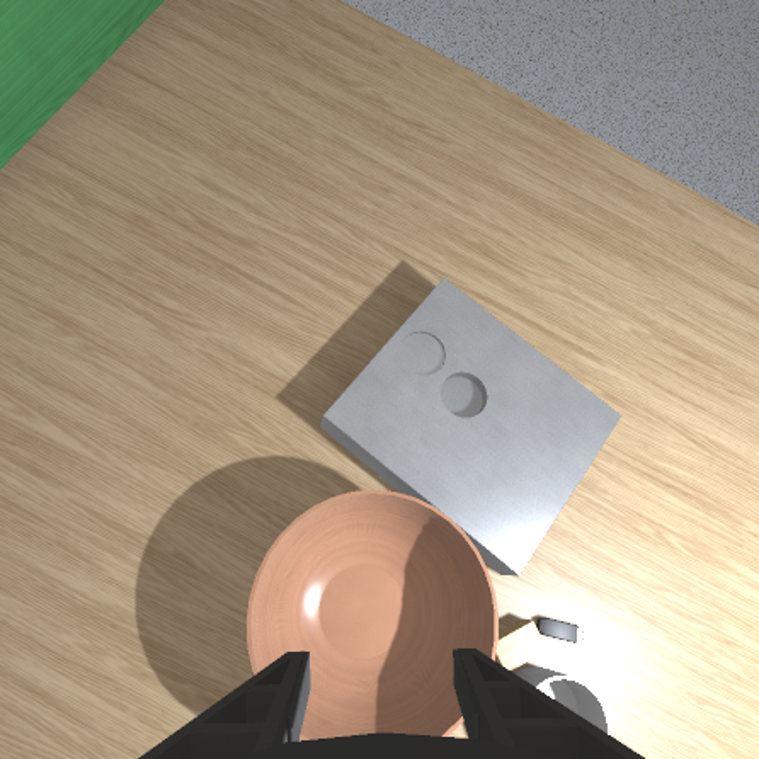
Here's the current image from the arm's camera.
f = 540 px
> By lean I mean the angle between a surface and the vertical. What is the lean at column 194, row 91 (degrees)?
Roughly 90°
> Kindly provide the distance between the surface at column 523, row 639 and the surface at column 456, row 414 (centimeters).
Roughly 20 cm
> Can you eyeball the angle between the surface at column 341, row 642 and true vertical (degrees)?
Roughly 89°
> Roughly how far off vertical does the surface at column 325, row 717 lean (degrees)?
Roughly 29°
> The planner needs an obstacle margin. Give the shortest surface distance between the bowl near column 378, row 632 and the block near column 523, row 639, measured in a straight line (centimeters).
Roughly 3 cm
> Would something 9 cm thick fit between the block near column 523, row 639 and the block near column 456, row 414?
No
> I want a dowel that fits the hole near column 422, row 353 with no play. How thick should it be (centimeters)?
Roughly 4 cm
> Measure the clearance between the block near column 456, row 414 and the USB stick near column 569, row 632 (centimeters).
Roughly 5 cm
